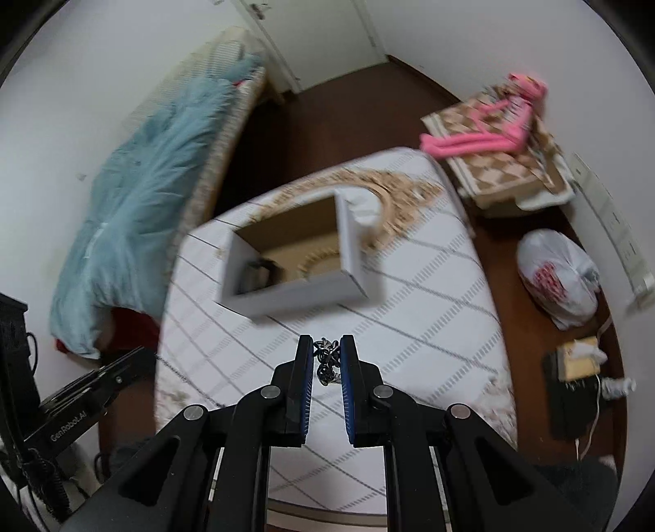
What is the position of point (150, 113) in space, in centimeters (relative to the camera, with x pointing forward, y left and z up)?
(157.7, 168.1, 157.5)

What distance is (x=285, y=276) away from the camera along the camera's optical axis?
14.51 inches

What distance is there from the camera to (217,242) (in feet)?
1.589

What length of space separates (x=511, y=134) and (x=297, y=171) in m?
1.039

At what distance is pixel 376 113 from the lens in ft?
4.068

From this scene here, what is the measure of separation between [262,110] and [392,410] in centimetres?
259.5

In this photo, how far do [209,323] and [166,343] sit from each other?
0.444 ft

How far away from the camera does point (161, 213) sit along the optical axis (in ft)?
1.743

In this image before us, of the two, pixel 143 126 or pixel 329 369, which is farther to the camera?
pixel 143 126

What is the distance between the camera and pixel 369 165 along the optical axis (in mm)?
404

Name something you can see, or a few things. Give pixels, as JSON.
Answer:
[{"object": "dark metal chain", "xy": [326, 362]}, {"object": "white plastic bag", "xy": [557, 278]}, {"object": "tissue box", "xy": [579, 360]}]

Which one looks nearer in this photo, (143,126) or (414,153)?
(414,153)

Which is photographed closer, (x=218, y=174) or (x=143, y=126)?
(x=218, y=174)

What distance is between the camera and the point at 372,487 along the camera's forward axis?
0.199 meters

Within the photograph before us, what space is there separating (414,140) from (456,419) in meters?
1.248

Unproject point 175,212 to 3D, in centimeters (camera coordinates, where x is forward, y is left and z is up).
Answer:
(58.3, 40.8, 17.8)

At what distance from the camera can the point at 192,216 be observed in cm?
63.9

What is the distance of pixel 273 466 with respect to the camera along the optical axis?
0.815 feet
